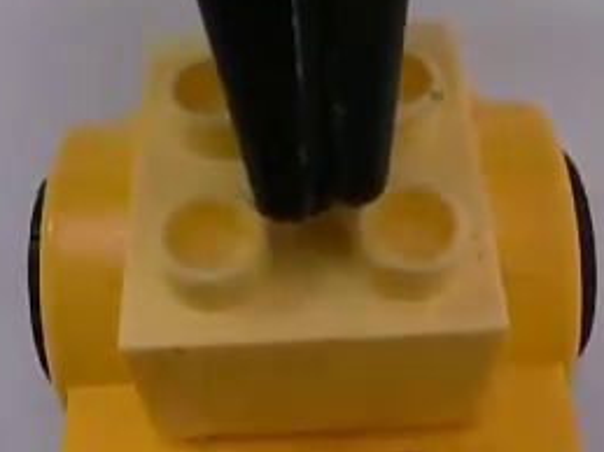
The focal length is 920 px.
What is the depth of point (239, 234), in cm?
8.1
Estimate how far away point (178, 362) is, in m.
0.08
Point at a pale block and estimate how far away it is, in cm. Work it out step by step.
Position in the image: (313, 345)
Endpoints: (124, 279), (489, 215)
Size in the image = sqrt((489 - 124)^2 + (279 - 215)^2) = 371 px
Physical size ≈ 3.3 cm
Distance from the camera = focal length * physical size / size in the image = 920 * 3.3 / 371 = 8.2 cm
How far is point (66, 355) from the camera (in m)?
0.10
